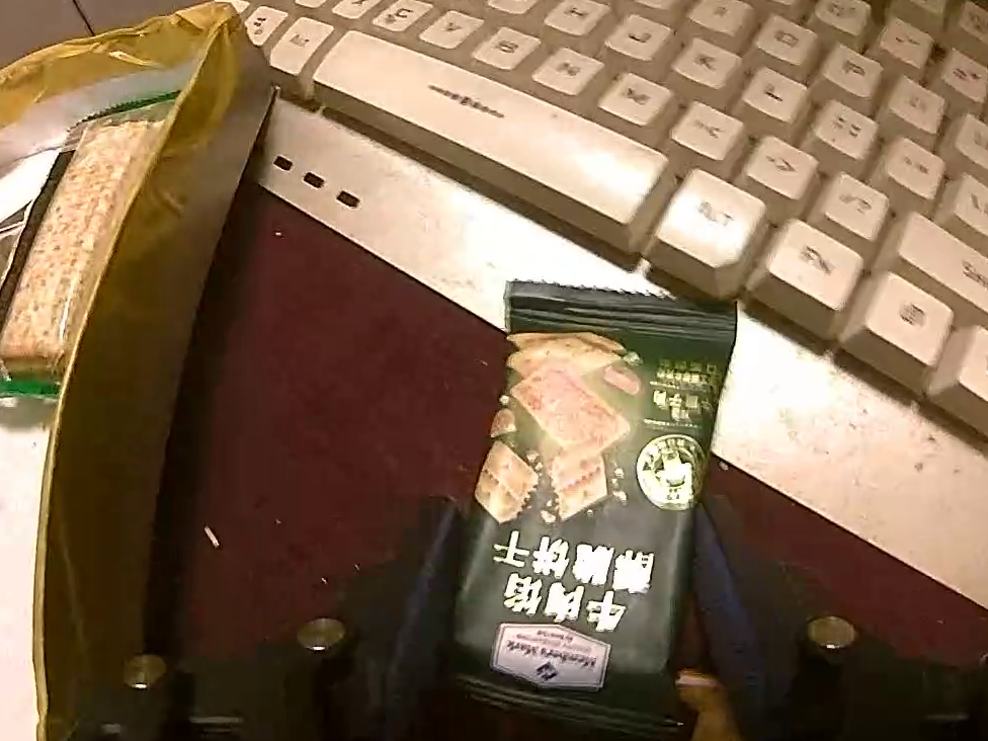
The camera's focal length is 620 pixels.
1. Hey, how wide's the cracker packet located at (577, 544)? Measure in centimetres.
4.2 centimetres
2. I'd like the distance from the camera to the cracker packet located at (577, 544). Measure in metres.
0.114 metres
